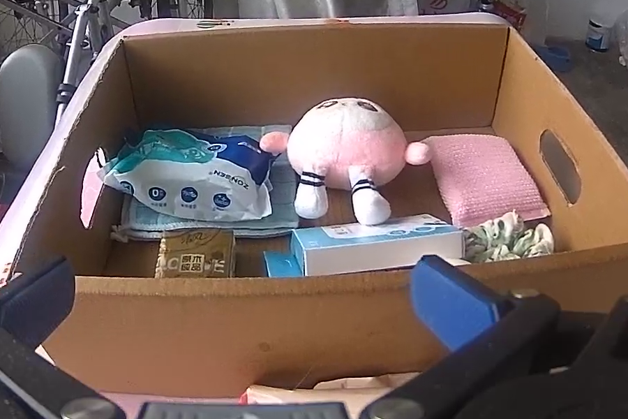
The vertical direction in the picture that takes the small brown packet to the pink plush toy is up.
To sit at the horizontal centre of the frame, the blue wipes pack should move right.
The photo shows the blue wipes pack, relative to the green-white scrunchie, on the left.
